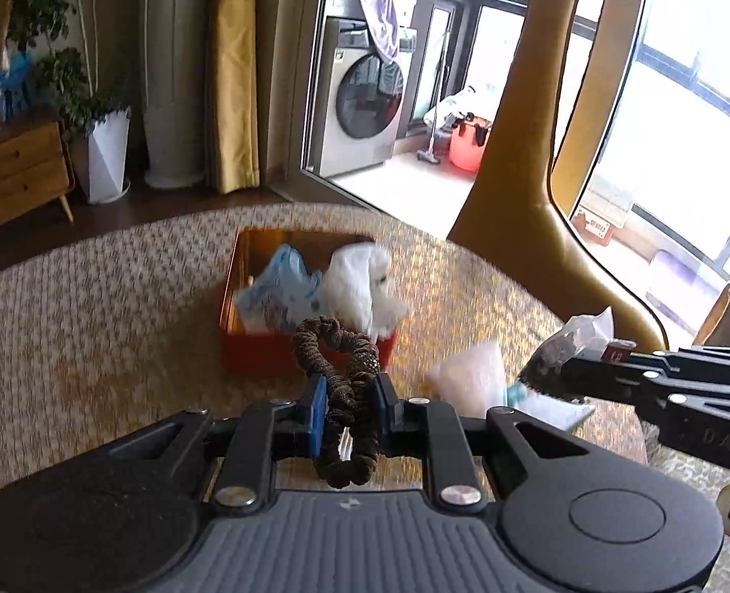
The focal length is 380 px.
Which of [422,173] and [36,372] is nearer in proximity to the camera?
[36,372]

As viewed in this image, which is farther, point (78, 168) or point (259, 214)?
point (78, 168)

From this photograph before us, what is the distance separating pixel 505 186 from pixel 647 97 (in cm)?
189.7

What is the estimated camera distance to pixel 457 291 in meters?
0.549

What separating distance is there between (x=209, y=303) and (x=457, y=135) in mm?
2215

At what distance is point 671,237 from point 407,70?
191.9 centimetres

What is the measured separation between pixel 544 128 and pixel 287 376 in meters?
0.698

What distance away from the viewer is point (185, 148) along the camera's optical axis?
145.6cm

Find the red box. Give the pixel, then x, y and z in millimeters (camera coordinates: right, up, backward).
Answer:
[260,350], at (-101, -53, -364)

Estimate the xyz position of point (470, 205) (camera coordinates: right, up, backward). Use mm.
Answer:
(251, 215, -872)

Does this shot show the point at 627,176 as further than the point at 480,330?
Yes

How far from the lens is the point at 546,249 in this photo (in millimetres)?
760

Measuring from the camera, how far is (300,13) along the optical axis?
1.163m

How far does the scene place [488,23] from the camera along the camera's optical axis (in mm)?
2042

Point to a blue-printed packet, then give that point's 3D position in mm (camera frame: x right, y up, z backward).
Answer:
[276, 291], at (-92, 5, -395)

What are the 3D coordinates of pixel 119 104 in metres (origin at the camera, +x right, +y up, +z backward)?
(-0.986, 0.777, -1.183)

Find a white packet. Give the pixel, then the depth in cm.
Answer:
(471, 376), 39.6 cm

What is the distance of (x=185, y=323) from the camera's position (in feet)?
1.381

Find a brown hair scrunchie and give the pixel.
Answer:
(340, 360)

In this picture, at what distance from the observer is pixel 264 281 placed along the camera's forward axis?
0.402m

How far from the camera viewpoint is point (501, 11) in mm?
1922
